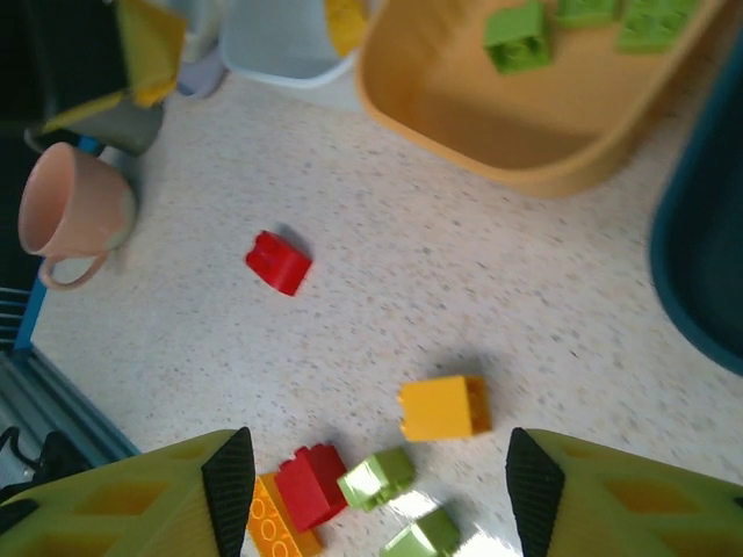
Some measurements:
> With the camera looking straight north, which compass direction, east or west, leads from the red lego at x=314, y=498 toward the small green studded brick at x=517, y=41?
east
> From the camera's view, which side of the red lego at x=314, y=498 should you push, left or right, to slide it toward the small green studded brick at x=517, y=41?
left
